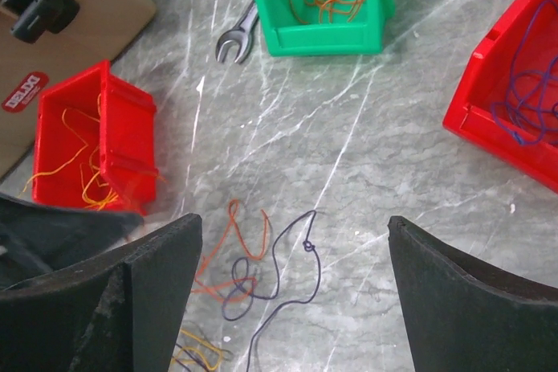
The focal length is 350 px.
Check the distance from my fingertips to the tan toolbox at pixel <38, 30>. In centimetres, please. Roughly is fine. ~38 centimetres
